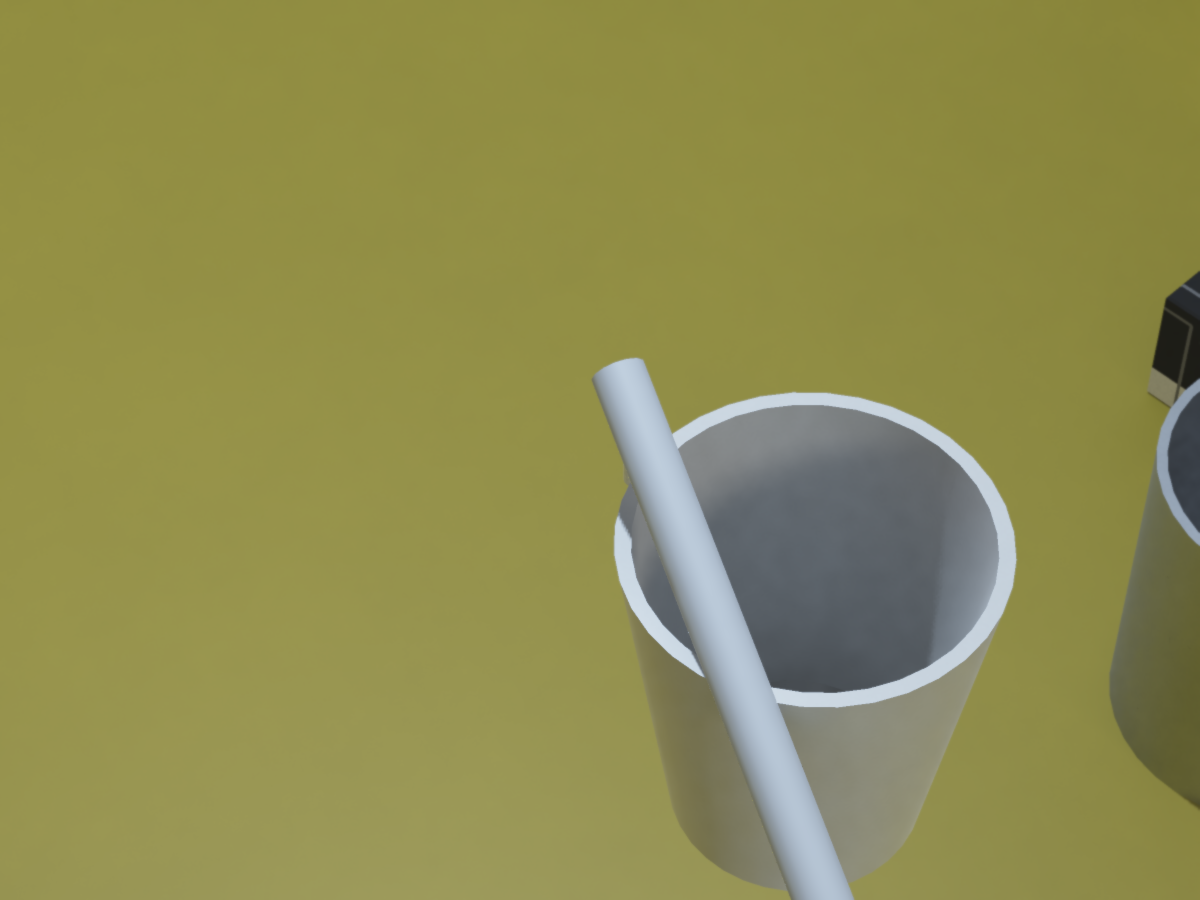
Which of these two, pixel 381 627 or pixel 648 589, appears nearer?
pixel 648 589

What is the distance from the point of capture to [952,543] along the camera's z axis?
21.77 inches

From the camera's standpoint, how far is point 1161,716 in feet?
2.847

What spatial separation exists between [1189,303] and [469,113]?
0.276 meters

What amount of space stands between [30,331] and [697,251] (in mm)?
228

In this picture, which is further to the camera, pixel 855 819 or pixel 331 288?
pixel 331 288

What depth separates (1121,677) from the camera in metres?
0.888

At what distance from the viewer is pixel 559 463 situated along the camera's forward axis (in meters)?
0.967

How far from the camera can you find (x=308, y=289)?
101.8 cm

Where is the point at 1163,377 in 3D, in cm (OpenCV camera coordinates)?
(18.4, -2.4, 97.4)

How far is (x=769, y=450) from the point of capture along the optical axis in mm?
559

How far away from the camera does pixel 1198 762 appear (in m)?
0.867

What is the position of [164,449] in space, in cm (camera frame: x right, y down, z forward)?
(-14.2, 0.0, 97.2)

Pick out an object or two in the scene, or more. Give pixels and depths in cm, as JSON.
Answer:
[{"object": "cup", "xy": [826, 606], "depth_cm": 58.6}]

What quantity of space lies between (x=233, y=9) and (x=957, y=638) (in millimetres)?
624

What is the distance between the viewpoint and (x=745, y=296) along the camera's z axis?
3.329 ft

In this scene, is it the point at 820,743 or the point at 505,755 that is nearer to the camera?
the point at 820,743

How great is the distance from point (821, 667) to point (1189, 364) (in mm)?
398
